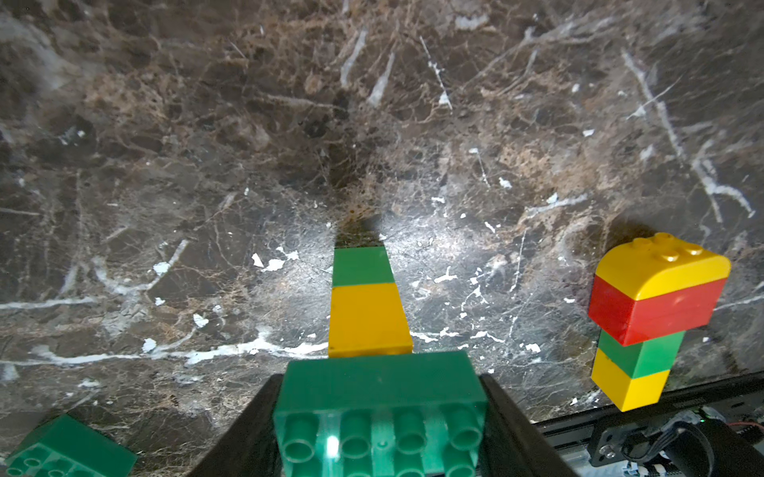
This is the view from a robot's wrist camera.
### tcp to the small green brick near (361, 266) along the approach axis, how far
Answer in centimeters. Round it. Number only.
6

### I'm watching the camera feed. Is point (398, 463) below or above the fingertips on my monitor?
below

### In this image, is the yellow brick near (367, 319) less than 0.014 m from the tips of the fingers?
no

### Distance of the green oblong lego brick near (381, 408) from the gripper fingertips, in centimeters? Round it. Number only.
2

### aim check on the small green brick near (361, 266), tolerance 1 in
yes

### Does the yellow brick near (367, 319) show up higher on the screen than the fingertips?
yes

